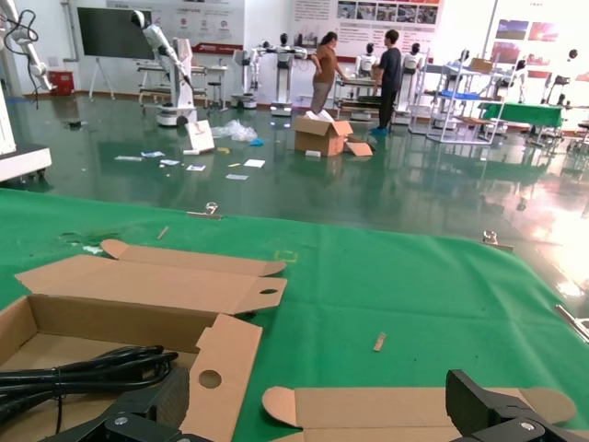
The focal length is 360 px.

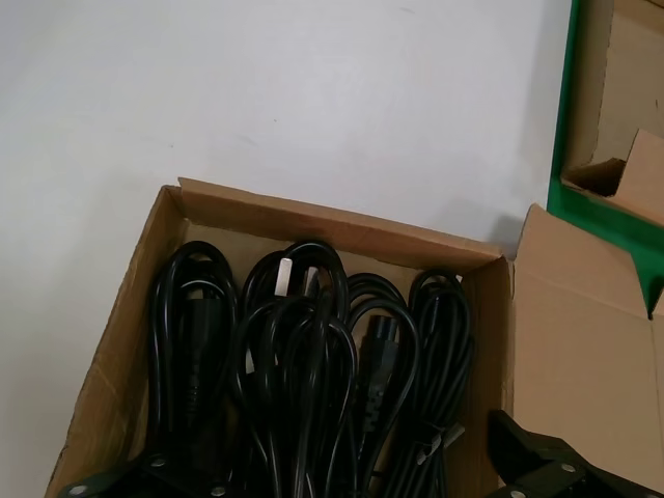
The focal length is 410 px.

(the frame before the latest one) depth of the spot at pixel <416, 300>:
1.7 feet
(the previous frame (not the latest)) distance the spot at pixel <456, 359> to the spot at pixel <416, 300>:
0.4 feet
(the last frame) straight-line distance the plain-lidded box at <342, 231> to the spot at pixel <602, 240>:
0.7 feet
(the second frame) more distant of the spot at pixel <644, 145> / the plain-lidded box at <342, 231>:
the spot at pixel <644, 145>
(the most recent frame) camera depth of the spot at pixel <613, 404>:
0.9 feet
